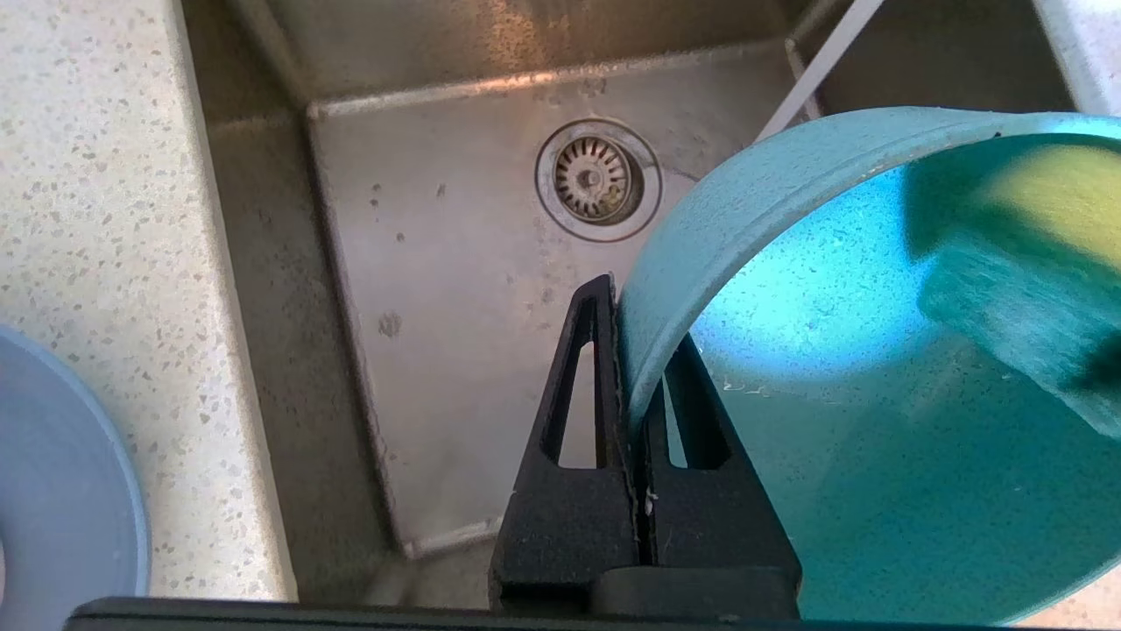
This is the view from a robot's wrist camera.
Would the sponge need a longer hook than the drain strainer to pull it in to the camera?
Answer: no
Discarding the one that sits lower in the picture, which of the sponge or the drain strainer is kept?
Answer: the drain strainer
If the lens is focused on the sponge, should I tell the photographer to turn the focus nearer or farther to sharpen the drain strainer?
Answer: farther
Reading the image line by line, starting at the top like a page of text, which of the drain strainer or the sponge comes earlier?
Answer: the drain strainer
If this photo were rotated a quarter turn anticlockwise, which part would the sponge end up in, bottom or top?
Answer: top
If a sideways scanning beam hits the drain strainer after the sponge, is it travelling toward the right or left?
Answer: left
